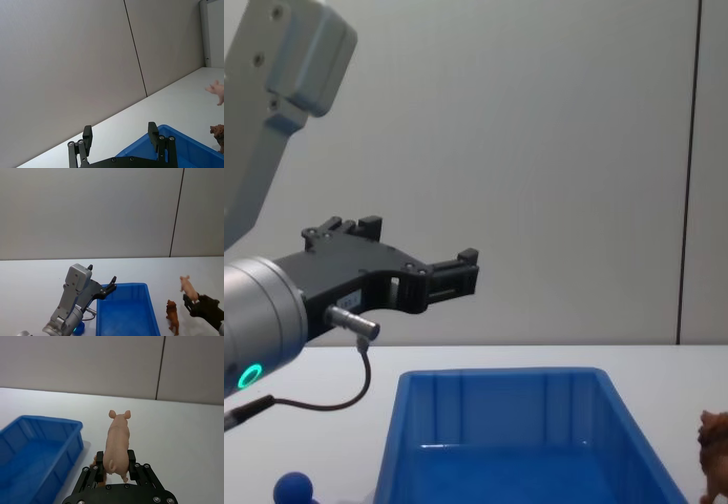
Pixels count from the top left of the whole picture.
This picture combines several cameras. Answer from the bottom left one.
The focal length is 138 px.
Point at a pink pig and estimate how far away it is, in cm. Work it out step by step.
Location: (118, 435)
Edges: (105, 446), (128, 447)
Size in pixels = √((128 − 105)² + (447 − 446)²) = 23 px
Physical size ≈ 2.7 cm
Distance = focal length × physical size / size in pixels = 138 × 2.7 / 23 = 16.2 cm
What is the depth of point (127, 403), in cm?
50.5
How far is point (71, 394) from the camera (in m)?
0.591
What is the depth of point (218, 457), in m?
0.298
